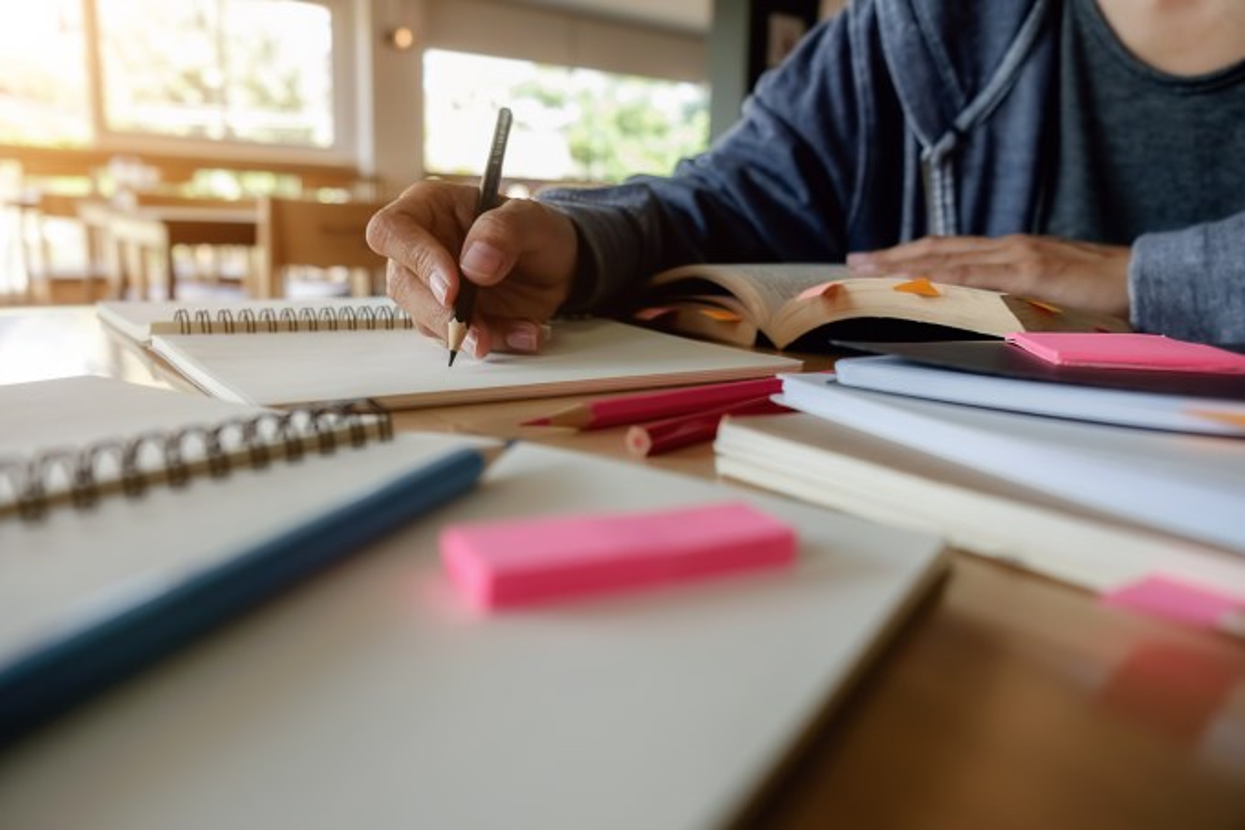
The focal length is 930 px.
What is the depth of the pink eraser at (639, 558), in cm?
22.5
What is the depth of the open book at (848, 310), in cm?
69.6
